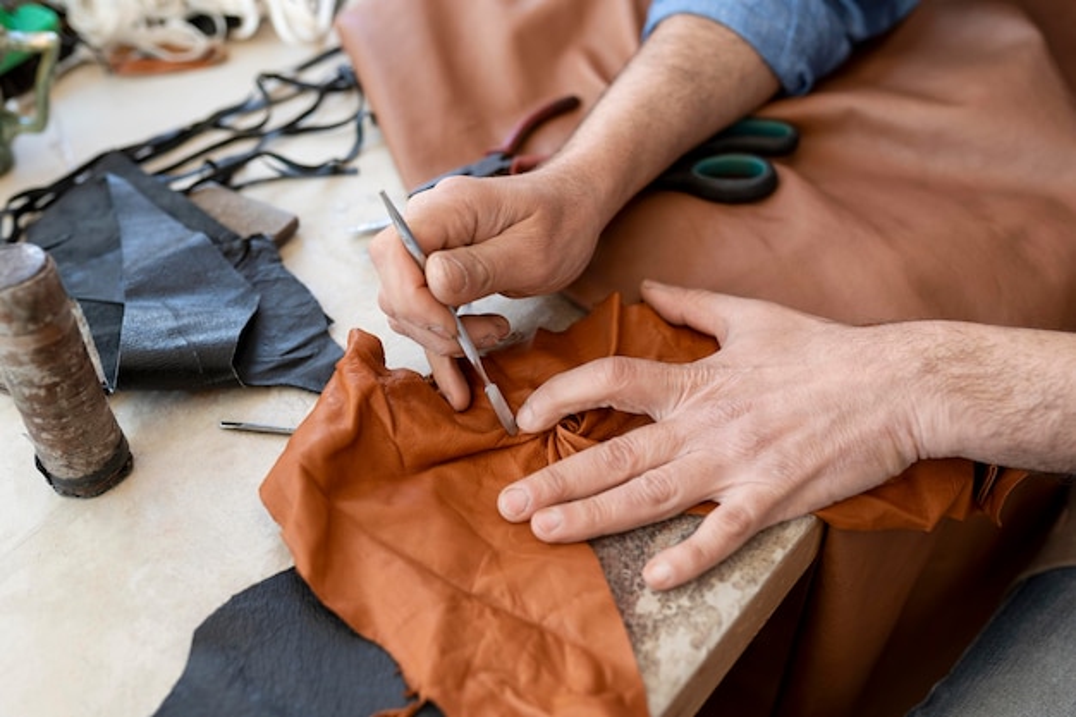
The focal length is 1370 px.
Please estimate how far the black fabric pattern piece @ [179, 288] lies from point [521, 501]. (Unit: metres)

Best guess: 0.221 m.

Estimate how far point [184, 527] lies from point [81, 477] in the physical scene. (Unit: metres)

Approximately 0.050 m.

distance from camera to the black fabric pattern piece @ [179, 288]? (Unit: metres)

0.664 m or so.

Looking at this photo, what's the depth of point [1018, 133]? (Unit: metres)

The camera is 0.701 m from point [1018, 133].

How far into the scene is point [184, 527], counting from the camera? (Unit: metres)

Around 0.580 m.

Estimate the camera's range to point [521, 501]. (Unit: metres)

About 0.553 m from the camera.

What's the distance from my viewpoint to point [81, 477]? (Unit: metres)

0.584 m.

